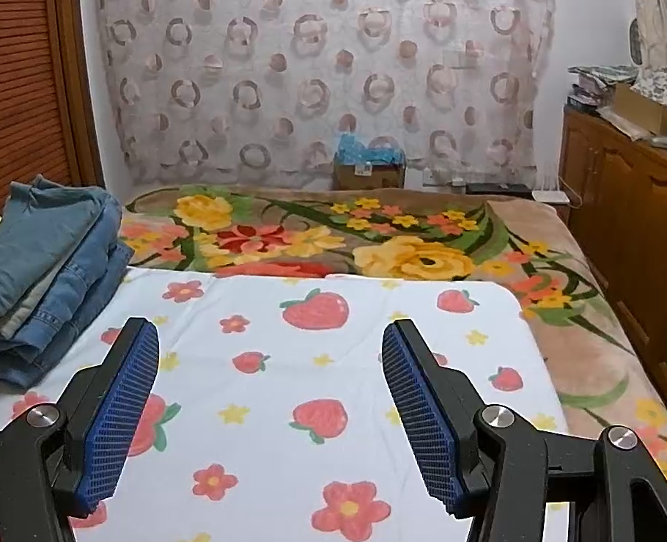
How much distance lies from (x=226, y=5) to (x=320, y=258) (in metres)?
1.546

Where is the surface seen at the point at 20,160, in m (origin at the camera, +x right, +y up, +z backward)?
(-0.869, 0.299, -1.121)

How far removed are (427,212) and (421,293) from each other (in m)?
1.009

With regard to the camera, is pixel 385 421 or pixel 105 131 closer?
pixel 385 421

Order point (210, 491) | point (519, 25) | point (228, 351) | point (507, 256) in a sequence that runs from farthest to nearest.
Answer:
point (519, 25) > point (507, 256) > point (228, 351) > point (210, 491)

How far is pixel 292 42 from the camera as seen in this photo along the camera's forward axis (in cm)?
215.6

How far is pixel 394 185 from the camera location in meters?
2.213

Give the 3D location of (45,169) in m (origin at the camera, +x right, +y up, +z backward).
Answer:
(-0.860, 0.298, -1.248)

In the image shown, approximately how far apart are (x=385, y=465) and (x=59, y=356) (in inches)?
15.25

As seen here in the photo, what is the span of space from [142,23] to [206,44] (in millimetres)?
379

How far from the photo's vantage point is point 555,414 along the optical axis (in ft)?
1.499

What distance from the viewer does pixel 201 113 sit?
7.727ft

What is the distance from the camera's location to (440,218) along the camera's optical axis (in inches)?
62.57

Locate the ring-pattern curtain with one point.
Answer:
[317, 28]

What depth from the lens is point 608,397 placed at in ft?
2.589

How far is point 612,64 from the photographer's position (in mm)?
2039

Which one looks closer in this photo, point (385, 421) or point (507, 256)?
point (385, 421)

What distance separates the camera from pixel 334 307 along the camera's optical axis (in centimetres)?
64.0
